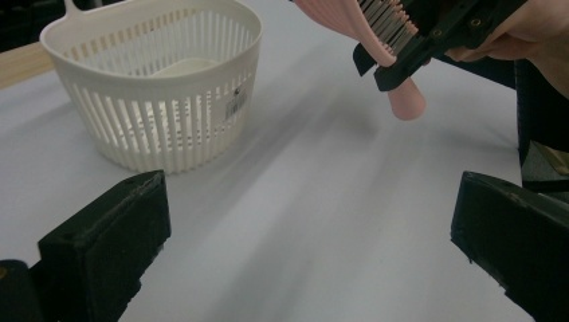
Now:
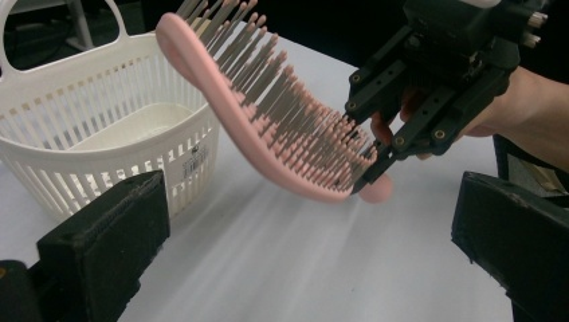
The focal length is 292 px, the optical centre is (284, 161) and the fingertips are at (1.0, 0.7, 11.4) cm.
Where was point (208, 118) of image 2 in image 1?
[249, 62]
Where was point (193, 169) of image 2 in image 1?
[233, 113]
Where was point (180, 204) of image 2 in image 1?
[219, 148]
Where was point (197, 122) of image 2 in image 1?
[241, 64]
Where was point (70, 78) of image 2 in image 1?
[120, 24]
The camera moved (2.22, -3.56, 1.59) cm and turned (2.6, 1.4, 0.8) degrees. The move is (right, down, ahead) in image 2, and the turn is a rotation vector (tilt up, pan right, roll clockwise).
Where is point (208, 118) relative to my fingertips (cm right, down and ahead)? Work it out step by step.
Match in image 1: (249, 62)
Lens distortion: small
Without the rotation = (249, 62) rotated by (-2.6, -1.4, -0.8) degrees = (241, 77)
Disparity in y = 77 - 118 = -41 px
Pixels from centre = 77 - 161 = -84 px
Depth = (focal length × move down - pixels from centre × move ahead) / disparity = (292 × (-3.56) - (-84) × 1.59) / (-41) = (-1039.52 - (-133.56)) / (-41) = -905.96 / (-41) = 22.1 cm
Right of the camera = (x - centre x) × depth / focal length = (208 - 284) × 22.1 / 292 = -5.8 cm
Down from the camera = (y - centre y) × depth / focal length = (118 - 161) × 22.1 / 292 = -3.3 cm
From the fingertips = (right, down, depth) - fingertips = (-5.8, -3.3, 22.1) - (1.0, 0.7, 11.4) = (-6.8, -4.0, 10.7) cm
Is that point where the fingertips would close? no
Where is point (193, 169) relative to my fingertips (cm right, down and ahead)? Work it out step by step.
Match in image 1: (233, 113)
Lens distortion: small
Without the rotation = (233, 113) rotated by (-2.6, -1.4, -0.8) degrees = (225, 127)
Disparity in y = 127 - 169 = -42 px
Pixels from centre = 127 - 161 = -34 px
Depth = (focal length × move down - pixels from centre × move ahead) / disparity = (292 × (-3.56) - (-34) × 1.59) / (-42) = (-1039.52 - (-54.06)) / (-42) = -985.46 / (-42) = 23.5 cm
Right of the camera = (x - centre x) × depth / focal length = (193 - 284) × 23.5 / 292 = -7.3 cm
Down from the camera = (y - centre y) × depth / focal length = (169 - 161) × 23.5 / 292 = 0.6 cm
From the fingertips = (right, down, depth) - fingertips = (-7.3, 0.6, 23.5) - (1.0, 0.7, 11.4) = (-8.3, -0.1, 12.1) cm
Is that point where the fingertips would close? no
